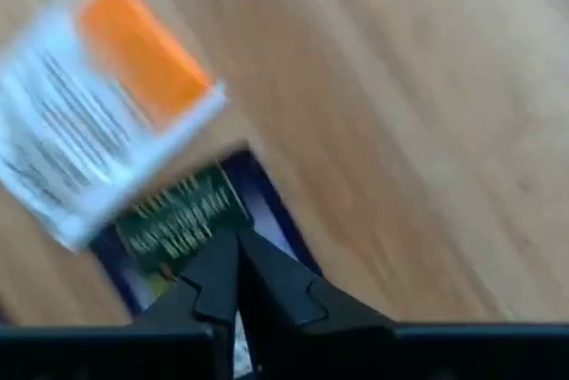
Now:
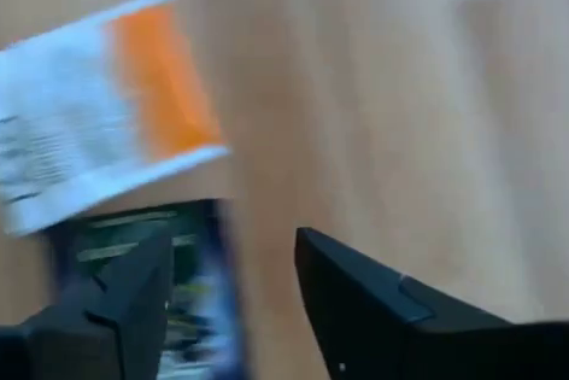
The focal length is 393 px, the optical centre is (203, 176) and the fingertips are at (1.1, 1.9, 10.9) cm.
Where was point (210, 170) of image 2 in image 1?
[225, 118]
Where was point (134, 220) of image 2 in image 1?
[170, 196]
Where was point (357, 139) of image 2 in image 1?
[375, 36]
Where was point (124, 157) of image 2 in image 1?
[132, 138]
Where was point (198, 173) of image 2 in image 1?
[214, 125]
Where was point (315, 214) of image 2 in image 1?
[353, 121]
